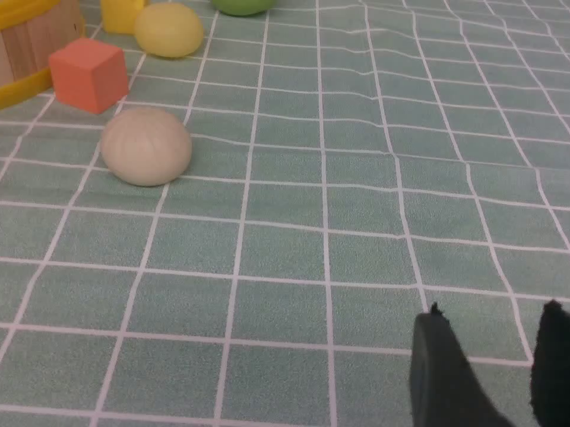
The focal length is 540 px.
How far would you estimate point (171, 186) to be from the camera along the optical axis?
324 millimetres

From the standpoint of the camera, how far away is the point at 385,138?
0.362 m

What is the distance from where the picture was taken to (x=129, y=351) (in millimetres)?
237

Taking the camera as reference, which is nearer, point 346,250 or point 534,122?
point 346,250

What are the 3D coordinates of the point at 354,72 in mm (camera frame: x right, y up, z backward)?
(56, 114, -437)

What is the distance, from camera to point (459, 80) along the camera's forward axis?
0.416m

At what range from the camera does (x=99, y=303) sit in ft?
0.840

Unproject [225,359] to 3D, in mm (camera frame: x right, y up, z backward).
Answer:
(-26, -64, -234)

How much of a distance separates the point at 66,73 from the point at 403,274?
0.262 m

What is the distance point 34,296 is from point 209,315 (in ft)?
0.279

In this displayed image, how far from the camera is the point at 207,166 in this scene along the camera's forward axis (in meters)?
0.341

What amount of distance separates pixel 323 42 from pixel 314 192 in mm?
212

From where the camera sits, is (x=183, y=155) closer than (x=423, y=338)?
No

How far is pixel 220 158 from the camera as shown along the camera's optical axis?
0.349 m

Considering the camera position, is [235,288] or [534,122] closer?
[235,288]

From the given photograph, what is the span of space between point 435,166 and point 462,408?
268 mm

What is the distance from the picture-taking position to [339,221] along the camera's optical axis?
0.986ft
